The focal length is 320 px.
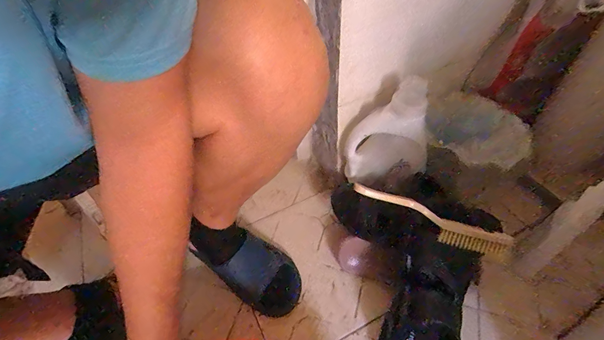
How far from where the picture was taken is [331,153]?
706 mm

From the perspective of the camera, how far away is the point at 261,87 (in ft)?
0.927

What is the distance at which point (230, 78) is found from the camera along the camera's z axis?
0.283 m

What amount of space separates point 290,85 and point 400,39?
0.327 meters

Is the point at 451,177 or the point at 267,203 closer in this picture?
the point at 451,177

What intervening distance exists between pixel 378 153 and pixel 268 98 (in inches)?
14.75

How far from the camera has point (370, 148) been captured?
618 millimetres

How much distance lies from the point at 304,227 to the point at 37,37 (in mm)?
564

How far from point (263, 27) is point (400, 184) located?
45.8cm

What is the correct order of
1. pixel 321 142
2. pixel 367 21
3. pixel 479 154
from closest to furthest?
pixel 367 21 → pixel 479 154 → pixel 321 142

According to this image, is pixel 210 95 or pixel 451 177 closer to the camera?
pixel 210 95

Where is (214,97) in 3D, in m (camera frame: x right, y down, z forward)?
(-0.082, -0.067, 0.296)

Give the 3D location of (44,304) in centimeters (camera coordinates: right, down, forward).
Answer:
(-38.8, 20.2, 47.8)

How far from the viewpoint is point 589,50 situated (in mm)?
283

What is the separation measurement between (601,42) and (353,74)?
0.350m

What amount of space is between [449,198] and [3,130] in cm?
62.8

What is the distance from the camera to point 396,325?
0.541 metres

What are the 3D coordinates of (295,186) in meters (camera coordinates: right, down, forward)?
(-0.015, 0.039, 0.736)

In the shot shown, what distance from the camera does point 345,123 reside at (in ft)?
2.046

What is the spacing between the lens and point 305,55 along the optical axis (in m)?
0.286

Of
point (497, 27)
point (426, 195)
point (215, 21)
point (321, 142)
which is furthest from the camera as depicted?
point (321, 142)

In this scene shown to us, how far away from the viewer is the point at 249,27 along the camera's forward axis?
26.2 cm
